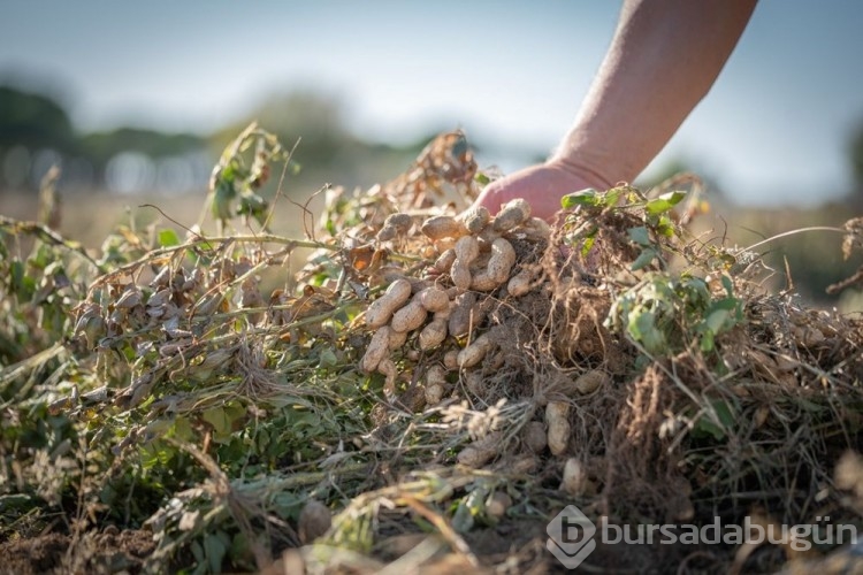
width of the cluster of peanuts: 11.0 centimetres.
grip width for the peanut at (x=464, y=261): 1.3 centimetres.
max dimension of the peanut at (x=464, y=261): 3.7 centimetres.
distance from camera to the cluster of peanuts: 75.6 centimetres.
